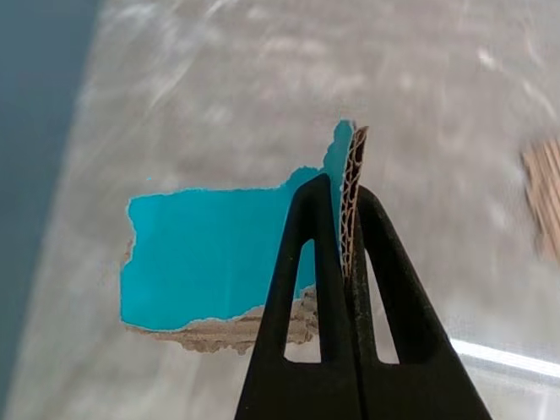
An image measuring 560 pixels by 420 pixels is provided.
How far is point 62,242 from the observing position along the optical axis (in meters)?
0.245

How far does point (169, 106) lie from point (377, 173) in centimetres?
9.9

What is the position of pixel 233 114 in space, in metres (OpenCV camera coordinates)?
(-0.021, -0.043, 0.249)

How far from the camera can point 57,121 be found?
251mm

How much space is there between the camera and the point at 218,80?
25.3 cm

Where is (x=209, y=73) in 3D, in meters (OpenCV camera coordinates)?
(-0.032, -0.062, 0.253)

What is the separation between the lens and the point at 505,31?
0.805ft

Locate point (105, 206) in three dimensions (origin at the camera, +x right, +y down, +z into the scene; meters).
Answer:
(-0.078, -0.001, 0.246)

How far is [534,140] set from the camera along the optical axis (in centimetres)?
23.5

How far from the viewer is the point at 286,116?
246mm

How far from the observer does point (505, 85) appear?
9.48 inches

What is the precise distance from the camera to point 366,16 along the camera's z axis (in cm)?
25.2

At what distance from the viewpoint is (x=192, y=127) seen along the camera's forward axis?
0.820 ft

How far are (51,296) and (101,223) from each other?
0.126 ft

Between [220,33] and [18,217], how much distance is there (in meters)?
0.124

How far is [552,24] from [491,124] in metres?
0.055

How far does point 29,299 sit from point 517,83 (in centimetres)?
23.5

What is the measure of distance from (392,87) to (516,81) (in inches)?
2.14
